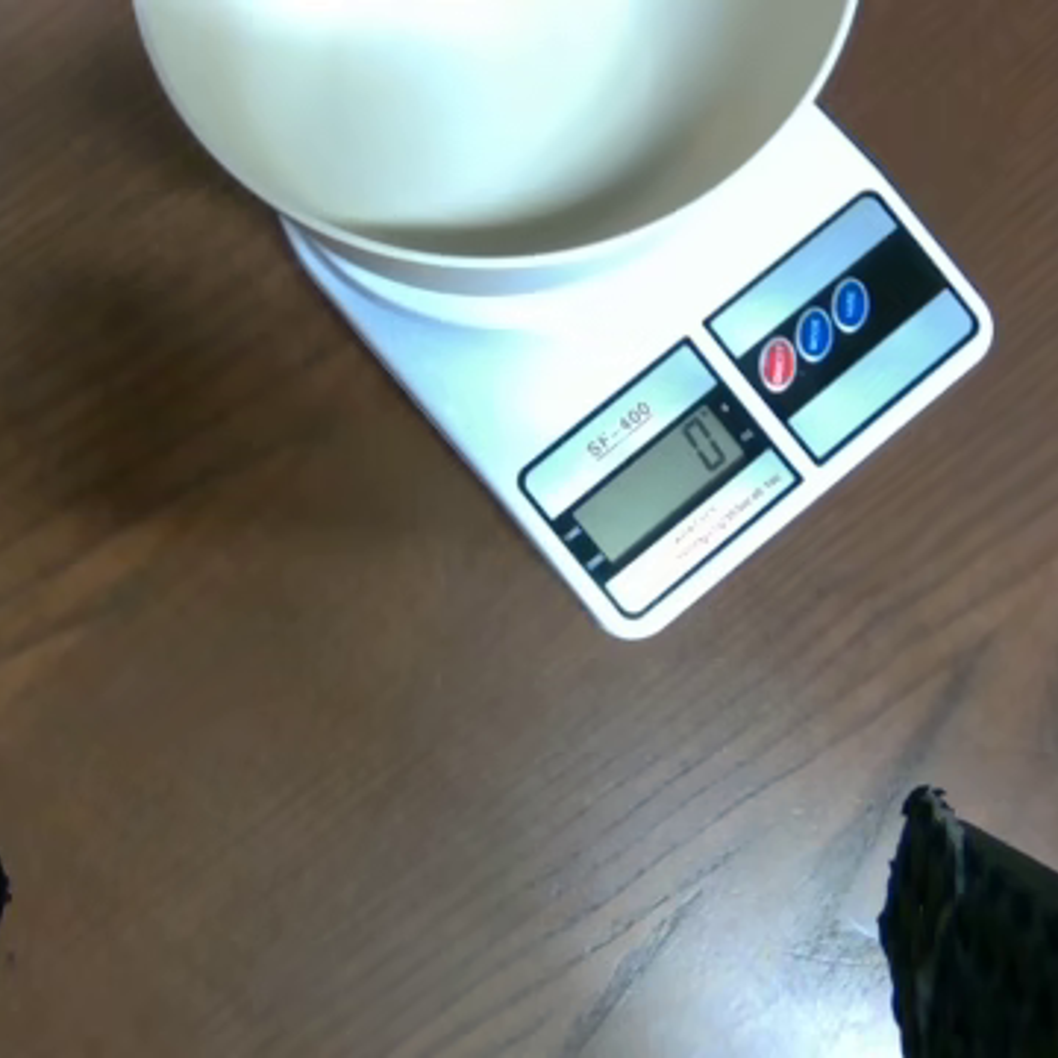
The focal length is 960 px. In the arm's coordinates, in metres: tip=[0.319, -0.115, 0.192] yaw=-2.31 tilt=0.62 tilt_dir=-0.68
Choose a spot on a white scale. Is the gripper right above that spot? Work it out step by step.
White scale: at (659, 398)
Spot straight below the gripper: (476, 743)
Offset right in the picture ≈ 0.055 m
Offset up in the picture ≈ 0.103 m
Picture right, in the arm's axes = (cos(yaw), sin(yaw)) = (cos(-2.31), sin(-2.31)) = (-0.674, -0.739)
Picture up, in the arm's axes = (-sin(yaw), cos(yaw)) = (0.739, -0.674)
Move = offset right × picture right + offset up × picture up = 0.055 × (-0.674, -0.739) + 0.103 × (0.739, -0.674) = (0.039, -0.110) m
Goal = tip + move = (0.319, -0.115) + (0.039, -0.110) = (0.358, -0.225) m
Length of the move = √(0.039² + (-0.110)²) = 0.117 m
Lined up (within 0.02 m)? 0.117 ≥ 0.02, so no
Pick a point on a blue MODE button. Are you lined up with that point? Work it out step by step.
Blue MODE button: at (847, 295)
Spot straight below the gripper: (476, 743)
Offset right in the picture ≈ 0.112 m
Offset up in the picture ≈ 0.135 m
Picture right, in the arm's axes = (cos(yaw), sin(yaw)) = (cos(-2.31), sin(-2.31)) = (-0.674, -0.739)
Picture up, in the arm's axes = (-sin(yaw), cos(yaw)) = (0.739, -0.674)
Move = offset right × picture right + offset up × picture up = 0.112 × (-0.674, -0.739) + 0.135 × (0.739, -0.674) = (0.024, -0.174) m
Goal = tip + move = (0.319, -0.115) + (0.024, -0.174) = (0.343, -0.289) m
Length of the move = √(0.024² + (-0.174)²) = 0.176 m
Lined up (within 0.02 m)? 0.176 ≥ 0.02, so no
